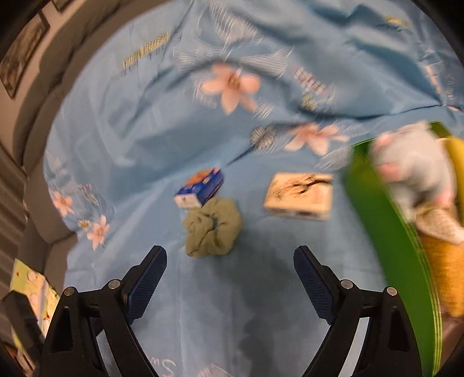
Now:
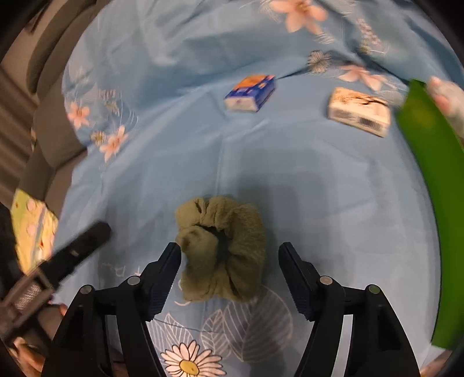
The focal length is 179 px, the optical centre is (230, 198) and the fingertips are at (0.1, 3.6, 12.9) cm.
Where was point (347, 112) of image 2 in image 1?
[283, 209]
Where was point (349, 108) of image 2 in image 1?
[284, 203]
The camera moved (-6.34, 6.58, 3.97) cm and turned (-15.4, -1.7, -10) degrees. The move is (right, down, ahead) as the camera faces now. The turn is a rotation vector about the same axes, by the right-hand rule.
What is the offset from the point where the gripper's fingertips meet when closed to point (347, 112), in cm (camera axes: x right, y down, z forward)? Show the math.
In image 1: (283, 209)
Lens distortion: too large to triangulate
Depth ≈ 15.0 cm
Right of the camera ≈ 12.9 cm
Down from the camera ≈ -9.5 cm
Offset = (right, down, depth) - fingertips = (12.9, -9.5, 15.0) - (0.1, 3.6, 12.9) = (12.8, -13.1, 2.1) cm
Between the fingers? no
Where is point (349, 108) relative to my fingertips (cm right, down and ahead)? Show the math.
In image 1: (284, 203)
Lens distortion: too large to triangulate
Depth ≈ 14.7 cm
Right of the camera ≈ 13.1 cm
Down from the camera ≈ -10.0 cm
Offset = (right, down, depth) - fingertips = (13.1, -10.0, 14.7) - (0.1, 3.6, 12.9) = (13.0, -13.6, 1.8) cm
Between the fingers? no
